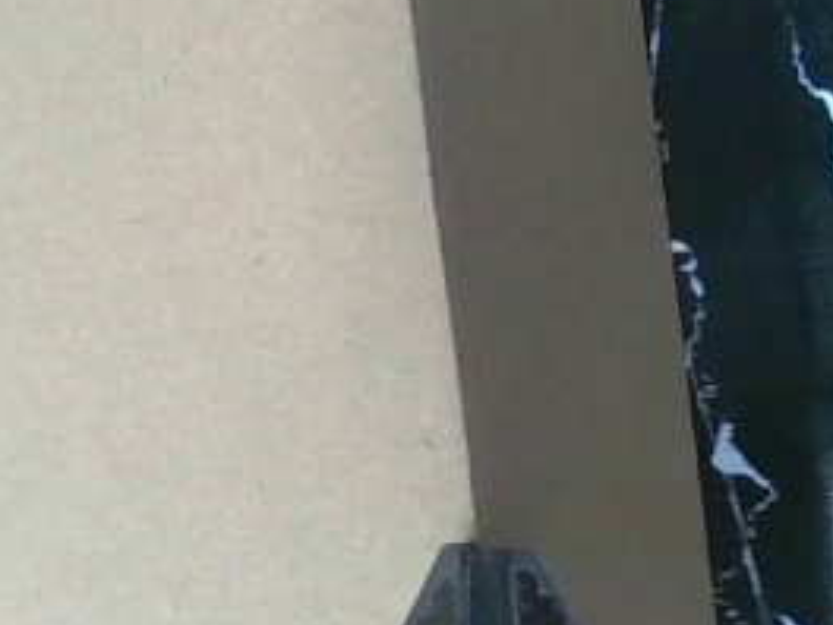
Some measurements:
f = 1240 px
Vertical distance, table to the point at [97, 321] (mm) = 54
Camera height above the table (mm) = 170
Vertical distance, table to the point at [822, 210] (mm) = 0
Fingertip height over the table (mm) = 51
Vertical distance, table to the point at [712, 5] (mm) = 0
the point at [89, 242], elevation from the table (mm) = 53
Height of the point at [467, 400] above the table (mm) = 53
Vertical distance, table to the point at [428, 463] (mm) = 54
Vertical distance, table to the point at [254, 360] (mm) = 53
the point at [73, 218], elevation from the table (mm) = 53
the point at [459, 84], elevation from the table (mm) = 45
